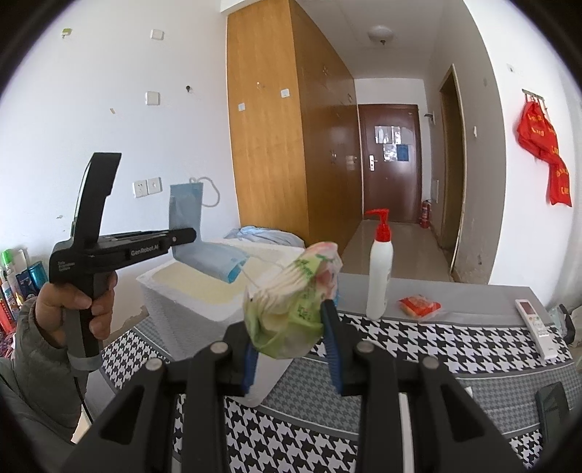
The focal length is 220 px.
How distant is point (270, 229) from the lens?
1.67 m

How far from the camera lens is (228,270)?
224 millimetres

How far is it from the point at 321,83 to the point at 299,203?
1.15m

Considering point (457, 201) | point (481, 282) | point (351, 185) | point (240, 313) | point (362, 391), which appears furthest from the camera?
point (351, 185)

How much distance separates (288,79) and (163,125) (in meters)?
0.86

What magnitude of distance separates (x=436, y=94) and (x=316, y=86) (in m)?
1.89

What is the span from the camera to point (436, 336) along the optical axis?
308 millimetres

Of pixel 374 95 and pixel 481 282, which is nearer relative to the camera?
pixel 481 282

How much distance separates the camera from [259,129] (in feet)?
4.62

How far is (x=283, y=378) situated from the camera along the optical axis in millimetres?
283

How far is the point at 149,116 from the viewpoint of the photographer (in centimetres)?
89.7

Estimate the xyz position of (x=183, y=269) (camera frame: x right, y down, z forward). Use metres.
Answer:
(-0.163, 0.032, 0.310)

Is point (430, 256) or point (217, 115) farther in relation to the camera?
point (430, 256)

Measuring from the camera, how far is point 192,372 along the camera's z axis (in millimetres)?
60

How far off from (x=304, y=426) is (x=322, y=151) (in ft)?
5.78

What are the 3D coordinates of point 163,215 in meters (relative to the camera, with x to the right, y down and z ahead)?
(-0.735, -0.185, 1.129)

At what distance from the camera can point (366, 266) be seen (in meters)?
2.19
